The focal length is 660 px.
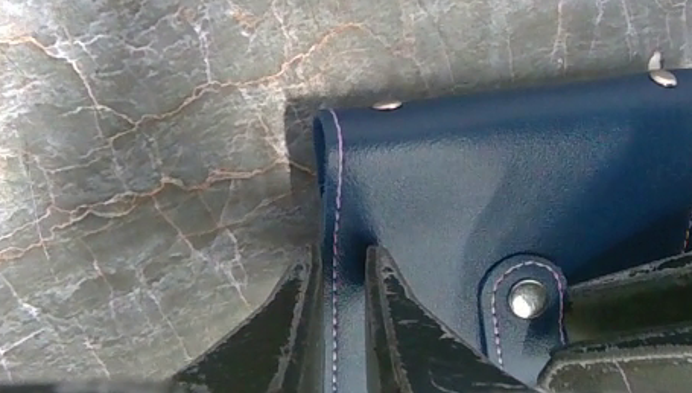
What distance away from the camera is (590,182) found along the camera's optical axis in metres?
0.156

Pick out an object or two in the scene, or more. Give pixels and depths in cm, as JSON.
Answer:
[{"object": "card holder", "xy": [519, 172], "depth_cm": 15.0}]

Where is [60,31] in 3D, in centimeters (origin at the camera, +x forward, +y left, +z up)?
(12.3, 5.4, 3.1)

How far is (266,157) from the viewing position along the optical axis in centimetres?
14.5

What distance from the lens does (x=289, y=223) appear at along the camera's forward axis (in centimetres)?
15.1

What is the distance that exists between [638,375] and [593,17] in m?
0.087

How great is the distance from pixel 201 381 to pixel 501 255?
0.308ft

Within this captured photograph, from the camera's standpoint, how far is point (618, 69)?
0.172m

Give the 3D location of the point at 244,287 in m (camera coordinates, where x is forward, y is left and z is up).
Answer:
(0.152, 0.023, -0.021)

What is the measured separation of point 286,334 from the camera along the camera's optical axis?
9.6cm

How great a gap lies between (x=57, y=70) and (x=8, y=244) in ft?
0.119

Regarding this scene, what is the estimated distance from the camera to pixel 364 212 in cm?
14.1

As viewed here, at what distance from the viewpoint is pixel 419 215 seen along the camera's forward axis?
5.74 inches

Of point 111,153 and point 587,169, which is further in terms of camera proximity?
point 587,169

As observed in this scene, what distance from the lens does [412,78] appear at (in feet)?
0.497

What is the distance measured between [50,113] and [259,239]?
2.00 inches
